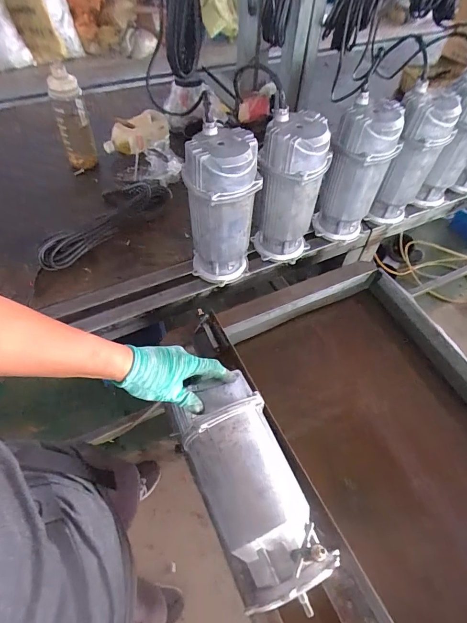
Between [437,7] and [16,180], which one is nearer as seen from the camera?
[437,7]

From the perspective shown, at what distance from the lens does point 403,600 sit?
648 mm

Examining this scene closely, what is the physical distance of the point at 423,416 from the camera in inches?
36.41

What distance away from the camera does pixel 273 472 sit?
1.593 ft

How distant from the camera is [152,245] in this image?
35.45 inches

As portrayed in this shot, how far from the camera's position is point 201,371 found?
0.52m

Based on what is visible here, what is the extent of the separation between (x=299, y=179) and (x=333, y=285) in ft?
0.89

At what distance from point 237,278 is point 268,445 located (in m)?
0.42

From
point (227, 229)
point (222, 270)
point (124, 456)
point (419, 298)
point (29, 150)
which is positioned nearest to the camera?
point (227, 229)

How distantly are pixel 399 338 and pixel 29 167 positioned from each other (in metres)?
1.24

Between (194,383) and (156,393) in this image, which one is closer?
(156,393)

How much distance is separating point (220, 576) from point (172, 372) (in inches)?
40.44

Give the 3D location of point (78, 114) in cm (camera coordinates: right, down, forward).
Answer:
(-44.6, -56.6, 103.8)

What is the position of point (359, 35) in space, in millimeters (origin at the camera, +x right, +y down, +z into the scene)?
(326, -716, 938)

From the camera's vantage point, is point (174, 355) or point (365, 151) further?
point (365, 151)

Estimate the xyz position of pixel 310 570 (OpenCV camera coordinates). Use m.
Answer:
(0.092, 0.309, 0.432)

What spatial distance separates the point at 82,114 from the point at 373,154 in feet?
2.75

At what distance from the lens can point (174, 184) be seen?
1.04 meters

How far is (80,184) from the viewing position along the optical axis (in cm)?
111.7

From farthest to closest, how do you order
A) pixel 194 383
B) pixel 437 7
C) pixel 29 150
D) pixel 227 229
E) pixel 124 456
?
pixel 124 456 > pixel 29 150 > pixel 437 7 > pixel 227 229 > pixel 194 383

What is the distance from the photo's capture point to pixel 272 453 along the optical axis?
20.01 inches

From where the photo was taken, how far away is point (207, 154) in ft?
1.97

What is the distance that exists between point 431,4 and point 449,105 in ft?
1.49
